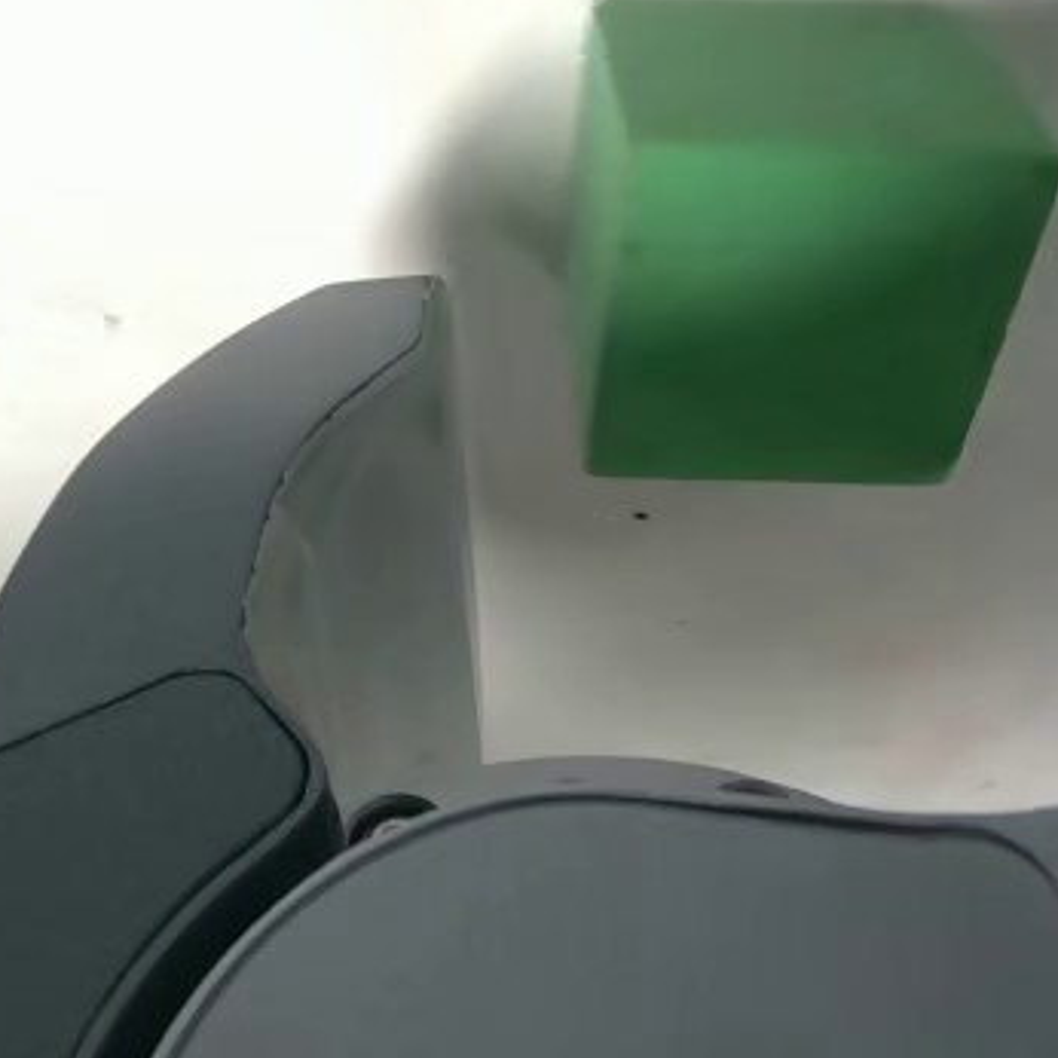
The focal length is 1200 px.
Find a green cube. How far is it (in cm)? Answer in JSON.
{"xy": [857, 212], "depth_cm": 10.5}
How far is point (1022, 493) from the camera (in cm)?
18.1
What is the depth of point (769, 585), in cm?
19.5
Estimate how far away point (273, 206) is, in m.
0.15
